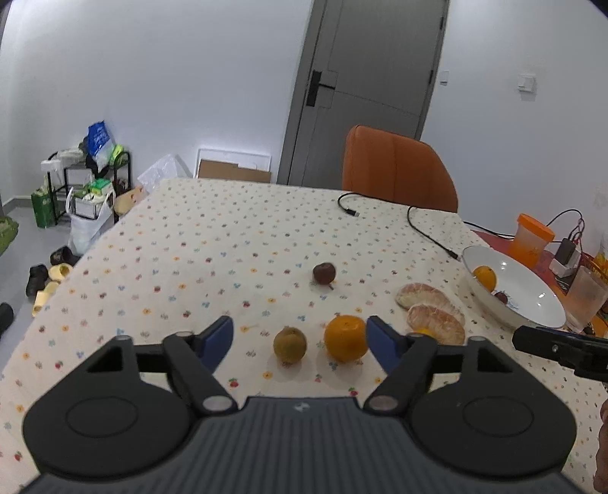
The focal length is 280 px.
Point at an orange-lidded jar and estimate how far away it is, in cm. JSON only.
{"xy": [532, 235], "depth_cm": 44.2}
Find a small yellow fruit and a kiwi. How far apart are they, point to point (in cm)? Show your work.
Small yellow fruit: at (484, 273), depth ~ 32.6 cm
Kiwi: at (290, 342), depth ~ 19.9 cm
Difference in the image plane ~ 26.0 cm
Depth difference = 32.6 - 19.9 = 12.7 cm
Distance = sqrt(difference in the image plane**2 + depth difference**2) = sqrt(26.0**2 + 12.7**2) = 28.9 cm
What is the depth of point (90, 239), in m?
1.295
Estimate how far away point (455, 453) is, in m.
0.039
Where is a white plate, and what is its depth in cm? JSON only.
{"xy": [532, 304], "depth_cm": 33.8}
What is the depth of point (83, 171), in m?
1.405
